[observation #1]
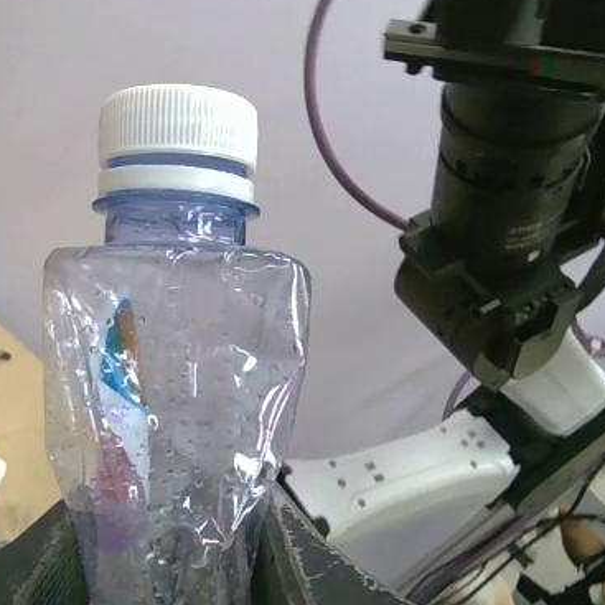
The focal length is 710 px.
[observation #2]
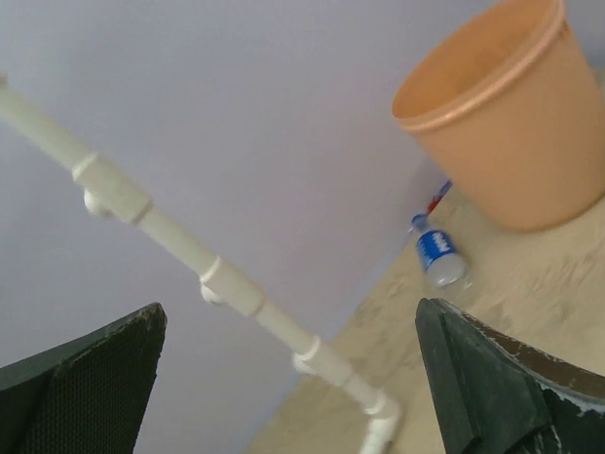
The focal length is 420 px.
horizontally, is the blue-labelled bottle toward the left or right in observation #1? left
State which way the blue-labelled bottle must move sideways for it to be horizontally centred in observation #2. left
